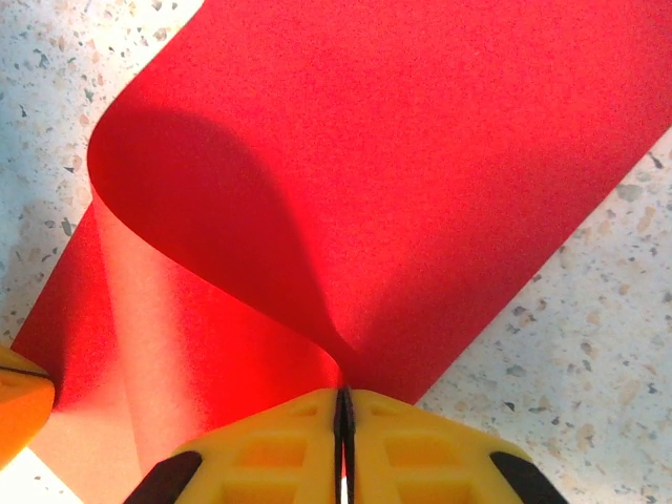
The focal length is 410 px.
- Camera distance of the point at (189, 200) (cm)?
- In this image, the depth of the point at (189, 200) is roughly 10.3 centimetres.
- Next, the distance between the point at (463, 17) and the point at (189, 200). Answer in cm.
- The real-world distance between the point at (463, 17) and the point at (189, 200) is approximately 7.5 centimetres.
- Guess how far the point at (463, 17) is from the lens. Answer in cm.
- The camera sees the point at (463, 17) at a depth of 8.4 centimetres.
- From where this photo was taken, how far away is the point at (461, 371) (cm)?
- From where the picture was taken, the point at (461, 371) is about 9.3 centimetres away.
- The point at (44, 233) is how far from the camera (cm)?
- The point at (44, 233) sits 11.6 centimetres from the camera.
